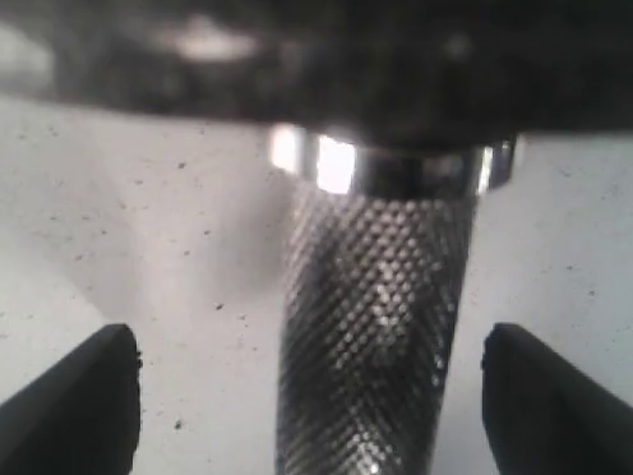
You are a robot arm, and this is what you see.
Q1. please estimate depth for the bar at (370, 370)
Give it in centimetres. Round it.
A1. ~10 centimetres

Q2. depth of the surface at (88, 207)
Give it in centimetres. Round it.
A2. ~12 centimetres

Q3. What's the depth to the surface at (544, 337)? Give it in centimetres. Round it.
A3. ~17 centimetres

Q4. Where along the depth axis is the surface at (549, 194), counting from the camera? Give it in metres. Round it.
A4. ~0.15 metres

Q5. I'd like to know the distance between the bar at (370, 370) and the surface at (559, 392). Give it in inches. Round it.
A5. ~1 inch

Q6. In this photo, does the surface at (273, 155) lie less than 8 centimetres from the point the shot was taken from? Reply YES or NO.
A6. NO

